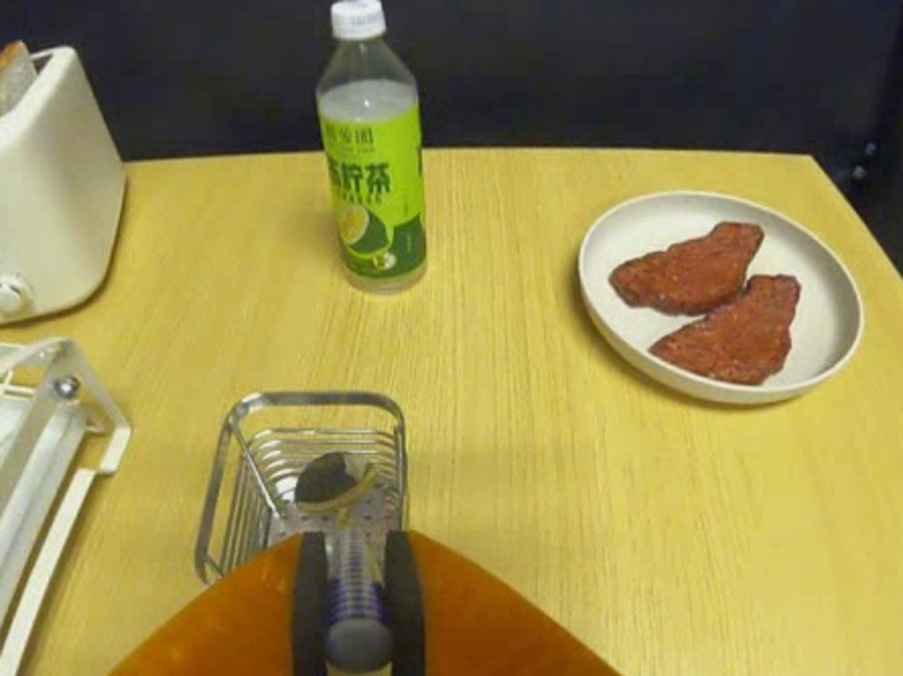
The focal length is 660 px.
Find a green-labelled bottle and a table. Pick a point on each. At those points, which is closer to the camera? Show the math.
Green-labelled bottle: pixel (374, 163), depth ~ 37.6 cm
Table: pixel (835, 538), depth ~ 25.4 cm
Depths: 25.4 < 37.6
Closer: table
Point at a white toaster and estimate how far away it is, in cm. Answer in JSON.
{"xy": [19, 193], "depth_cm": 39.1}
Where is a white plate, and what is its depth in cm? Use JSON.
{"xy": [818, 281], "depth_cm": 38.3}
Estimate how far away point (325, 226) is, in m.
0.519
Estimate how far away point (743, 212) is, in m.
0.438
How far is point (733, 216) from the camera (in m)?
0.443
